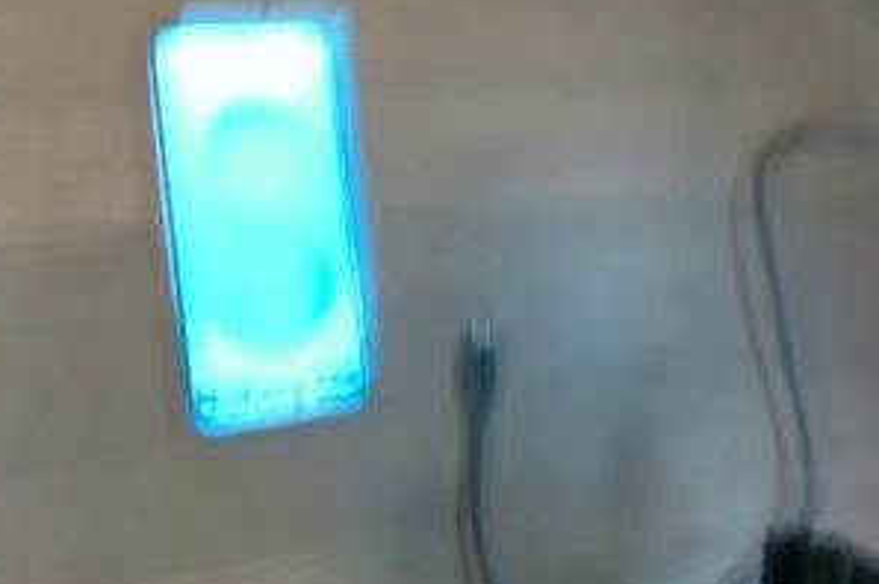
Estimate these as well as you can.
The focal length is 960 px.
### check: width of the phone at (255, 116) < 140 mm? (Y/N)
Y

